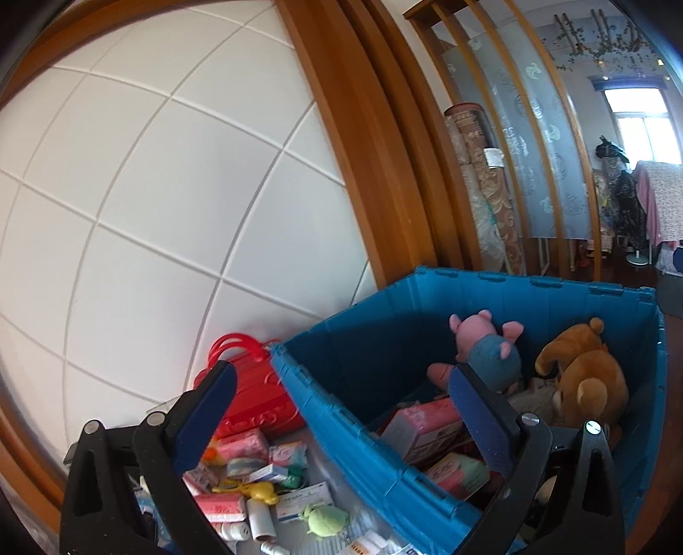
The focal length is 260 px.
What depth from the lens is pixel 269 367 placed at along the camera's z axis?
0.580m

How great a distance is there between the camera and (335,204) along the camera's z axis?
2.649ft

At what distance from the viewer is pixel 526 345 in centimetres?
40.2

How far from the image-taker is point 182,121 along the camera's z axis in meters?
0.542

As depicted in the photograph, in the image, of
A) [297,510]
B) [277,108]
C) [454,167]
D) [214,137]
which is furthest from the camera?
[454,167]

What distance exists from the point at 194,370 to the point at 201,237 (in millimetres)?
378

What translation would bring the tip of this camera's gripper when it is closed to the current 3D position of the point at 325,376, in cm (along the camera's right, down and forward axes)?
(-3.0, 14.9, 40.1)

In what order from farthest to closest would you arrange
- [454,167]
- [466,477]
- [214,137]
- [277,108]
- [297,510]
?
[454,167] > [277,108] > [214,137] > [297,510] > [466,477]

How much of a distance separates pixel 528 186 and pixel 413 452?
4.529 feet

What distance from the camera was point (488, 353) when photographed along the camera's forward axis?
376 millimetres

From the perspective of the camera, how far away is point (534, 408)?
0.236m

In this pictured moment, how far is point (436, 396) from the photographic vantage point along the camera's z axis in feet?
1.863

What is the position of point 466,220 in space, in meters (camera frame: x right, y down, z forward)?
(0.485, -0.263, 0.899)

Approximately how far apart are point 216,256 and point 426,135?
0.785 metres

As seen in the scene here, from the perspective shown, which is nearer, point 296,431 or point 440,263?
point 296,431

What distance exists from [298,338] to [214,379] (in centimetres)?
41.8

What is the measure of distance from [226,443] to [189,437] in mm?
601

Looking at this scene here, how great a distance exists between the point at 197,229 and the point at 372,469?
2.218 ft

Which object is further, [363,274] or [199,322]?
[363,274]

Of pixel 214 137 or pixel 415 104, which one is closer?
pixel 214 137

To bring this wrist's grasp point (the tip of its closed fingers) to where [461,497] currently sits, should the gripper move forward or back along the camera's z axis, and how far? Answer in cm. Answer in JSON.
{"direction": "forward", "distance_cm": 8.1}

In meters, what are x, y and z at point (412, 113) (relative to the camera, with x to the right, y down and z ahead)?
(0.246, -0.600, 0.728)

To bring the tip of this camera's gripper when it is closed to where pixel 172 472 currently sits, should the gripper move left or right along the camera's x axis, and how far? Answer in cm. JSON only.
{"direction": "left", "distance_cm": 4.2}

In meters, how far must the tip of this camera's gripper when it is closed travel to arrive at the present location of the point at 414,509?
0.141

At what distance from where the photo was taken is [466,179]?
934mm

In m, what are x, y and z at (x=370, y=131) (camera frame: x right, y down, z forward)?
(0.093, -0.486, 0.703)

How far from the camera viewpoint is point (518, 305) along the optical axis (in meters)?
0.404
